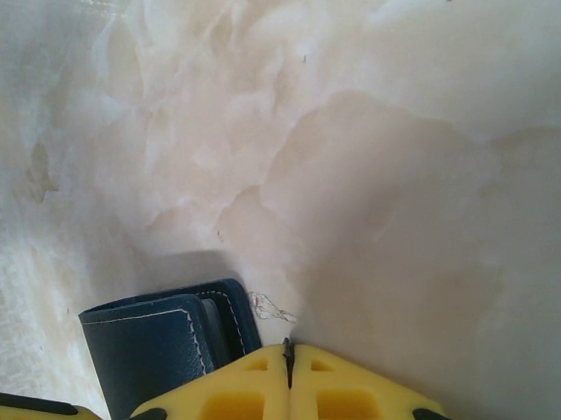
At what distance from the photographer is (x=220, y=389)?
70 mm

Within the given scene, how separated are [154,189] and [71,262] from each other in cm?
9.3

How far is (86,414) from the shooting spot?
118 millimetres

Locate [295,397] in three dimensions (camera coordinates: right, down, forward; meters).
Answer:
(0.003, 0.032, 0.066)

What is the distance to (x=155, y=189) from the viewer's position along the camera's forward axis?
0.411ft

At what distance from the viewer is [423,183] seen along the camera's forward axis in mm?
66

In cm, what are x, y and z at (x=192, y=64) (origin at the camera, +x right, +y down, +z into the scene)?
(-2.3, -3.8, 10.2)

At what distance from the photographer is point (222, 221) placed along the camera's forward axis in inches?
4.12

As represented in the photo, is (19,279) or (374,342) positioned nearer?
(374,342)

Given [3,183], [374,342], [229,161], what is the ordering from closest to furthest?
[374,342] → [229,161] → [3,183]

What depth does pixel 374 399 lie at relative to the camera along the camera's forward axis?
0.220 ft

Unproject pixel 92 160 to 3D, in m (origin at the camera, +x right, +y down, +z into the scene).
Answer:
(-0.073, -0.019, 0.154)

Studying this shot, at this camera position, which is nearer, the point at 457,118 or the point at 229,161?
the point at 457,118

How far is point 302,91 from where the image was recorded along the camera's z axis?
0.263ft

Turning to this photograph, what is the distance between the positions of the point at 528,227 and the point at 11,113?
246mm

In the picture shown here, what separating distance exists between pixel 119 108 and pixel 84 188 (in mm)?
49

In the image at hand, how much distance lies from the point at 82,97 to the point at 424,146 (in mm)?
135

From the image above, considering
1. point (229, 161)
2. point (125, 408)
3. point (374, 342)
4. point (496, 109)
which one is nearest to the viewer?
point (496, 109)

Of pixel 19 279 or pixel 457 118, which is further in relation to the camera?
pixel 19 279

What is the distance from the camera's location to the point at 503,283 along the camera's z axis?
60mm

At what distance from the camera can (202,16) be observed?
0.10 m

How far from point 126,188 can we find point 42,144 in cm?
8.2
